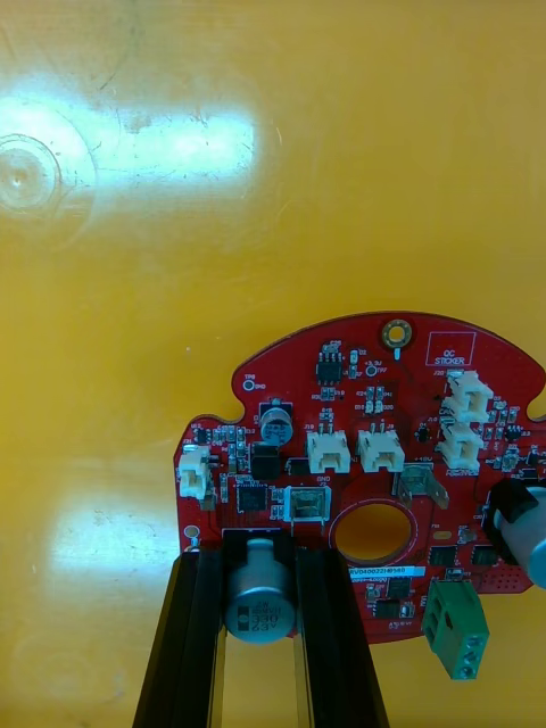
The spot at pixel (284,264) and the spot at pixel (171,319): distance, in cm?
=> Estimated: 3.3 cm.
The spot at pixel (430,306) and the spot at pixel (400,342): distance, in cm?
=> Estimated: 2.4 cm.
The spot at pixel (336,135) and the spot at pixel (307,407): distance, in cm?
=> Estimated: 6.6 cm.
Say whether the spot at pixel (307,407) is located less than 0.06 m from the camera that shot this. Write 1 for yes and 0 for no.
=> 0
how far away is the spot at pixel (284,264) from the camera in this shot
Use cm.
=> I'd estimate 11.4 cm.
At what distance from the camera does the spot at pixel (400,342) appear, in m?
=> 0.098 m from the camera.
